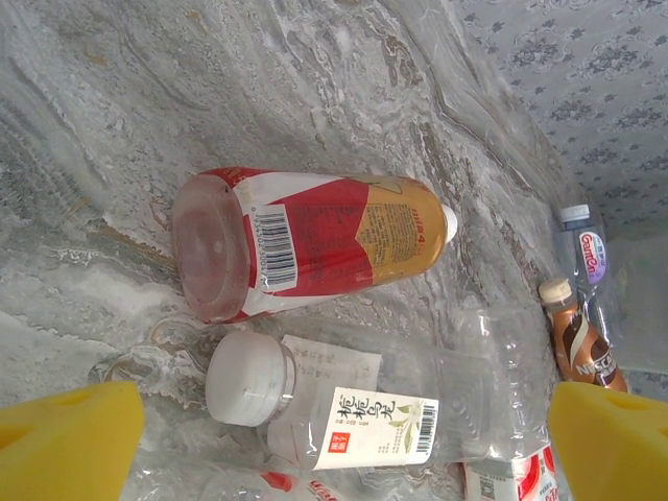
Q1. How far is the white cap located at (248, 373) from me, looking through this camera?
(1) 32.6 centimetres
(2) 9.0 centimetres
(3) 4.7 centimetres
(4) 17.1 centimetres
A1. 4

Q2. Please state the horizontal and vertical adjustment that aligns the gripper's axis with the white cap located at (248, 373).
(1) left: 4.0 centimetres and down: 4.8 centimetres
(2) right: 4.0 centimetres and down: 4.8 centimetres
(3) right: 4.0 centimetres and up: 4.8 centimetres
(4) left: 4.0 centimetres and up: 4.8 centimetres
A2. 1

